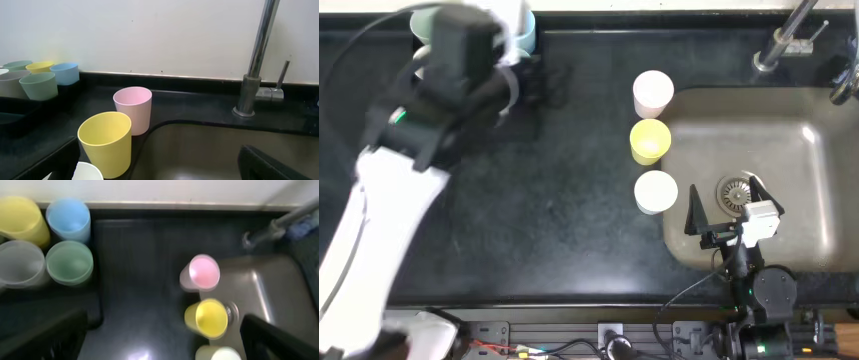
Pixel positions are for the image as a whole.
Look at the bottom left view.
* **the stored yellow cup at column 20, row 217 position wrt fingertips (cm):** 26 left, 3 up, 22 forward
* **the blue cup at column 69, row 218 position wrt fingertips (cm):** 19 left, 2 up, 26 forward
* **the green cup at column 70, row 262 z distance from camera (cm):** 32
* **range to the black rack at column 49, row 297 from gripper tips (cm):** 32
* **depth reading for the pale translucent cup at column 20, row 270 (cm):** 28
